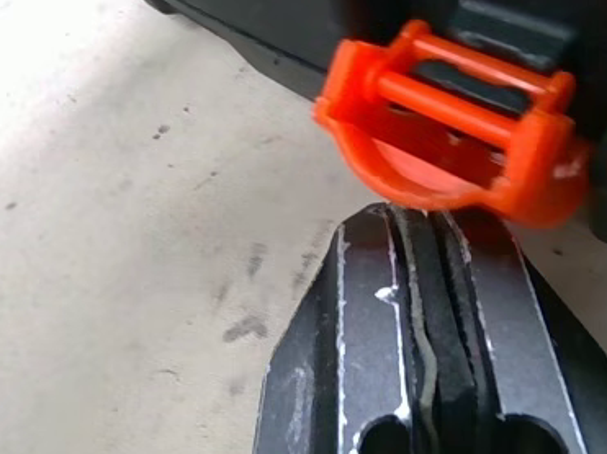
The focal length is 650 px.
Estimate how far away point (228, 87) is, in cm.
13.3
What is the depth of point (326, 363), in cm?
6.2
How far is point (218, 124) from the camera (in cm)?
12.8
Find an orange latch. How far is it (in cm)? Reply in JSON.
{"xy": [460, 128], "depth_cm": 6.9}
